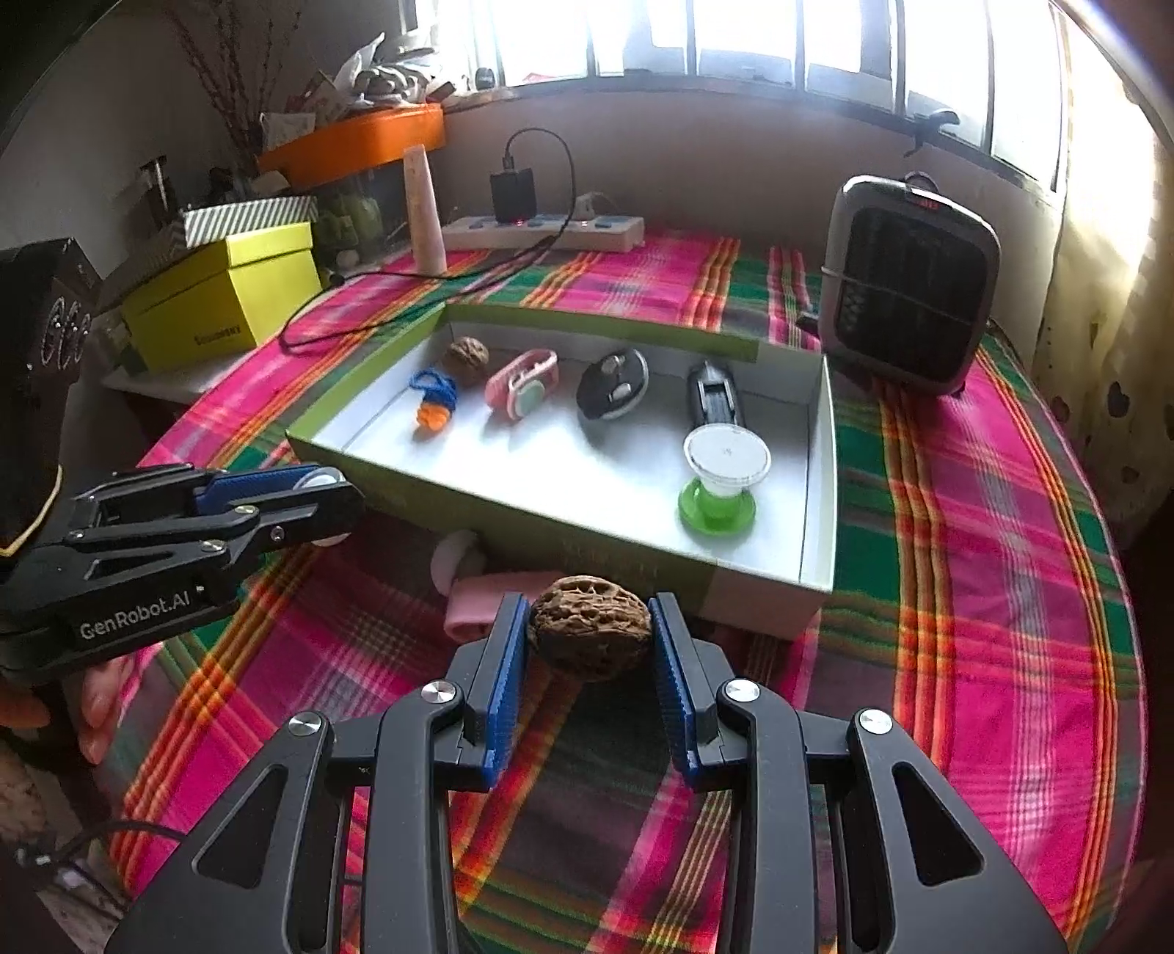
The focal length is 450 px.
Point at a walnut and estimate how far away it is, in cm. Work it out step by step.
Position in the image: (588, 627)
Endpoints: (532, 605), (645, 650)
Size in the image = sqrt((645 - 532)**2 + (650 - 605)**2) = 122 px
Physical size ~ 3.0 cm
Depth = focal length * physical size / size in the image = 450 * 3.0 / 122 = 11.1 cm
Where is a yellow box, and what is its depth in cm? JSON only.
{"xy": [218, 303], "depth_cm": 32.8}
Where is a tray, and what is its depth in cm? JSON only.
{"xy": [556, 488], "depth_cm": 20.2}
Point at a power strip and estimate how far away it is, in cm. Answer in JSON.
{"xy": [605, 233], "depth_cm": 41.8}
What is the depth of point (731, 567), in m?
0.13
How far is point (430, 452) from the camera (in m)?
0.22
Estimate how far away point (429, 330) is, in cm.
27.2
